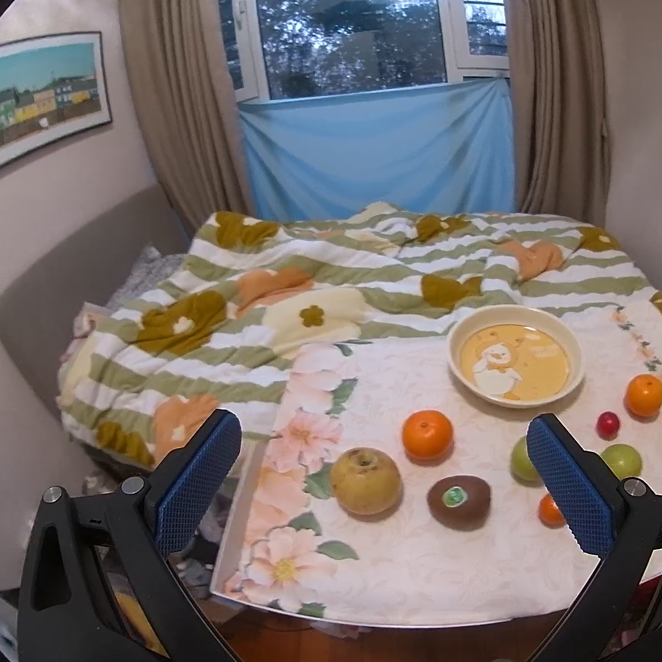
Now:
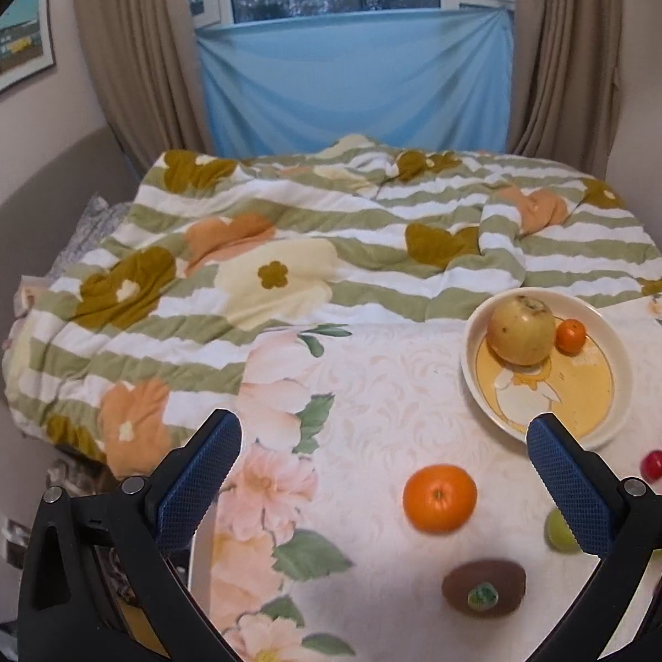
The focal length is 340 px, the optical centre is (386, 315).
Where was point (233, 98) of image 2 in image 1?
[271, 167]
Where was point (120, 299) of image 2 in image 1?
[177, 332]
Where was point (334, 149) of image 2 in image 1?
[362, 215]
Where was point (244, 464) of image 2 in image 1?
[289, 422]
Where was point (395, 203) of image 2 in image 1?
[414, 260]
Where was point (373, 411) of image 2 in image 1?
[385, 388]
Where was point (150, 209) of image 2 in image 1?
[203, 260]
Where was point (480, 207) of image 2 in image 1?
[484, 259]
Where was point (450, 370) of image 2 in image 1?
[441, 362]
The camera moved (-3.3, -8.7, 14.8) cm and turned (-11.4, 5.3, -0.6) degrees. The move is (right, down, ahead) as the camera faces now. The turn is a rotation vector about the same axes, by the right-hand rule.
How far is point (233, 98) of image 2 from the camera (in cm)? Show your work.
Match in image 1: (271, 167)
Lens distortion: too large to triangulate
Estimated depth ≈ 114.8 cm
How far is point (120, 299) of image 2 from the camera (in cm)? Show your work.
Match in image 1: (177, 332)
Lens distortion: too large to triangulate
Estimated depth ≈ 67.6 cm
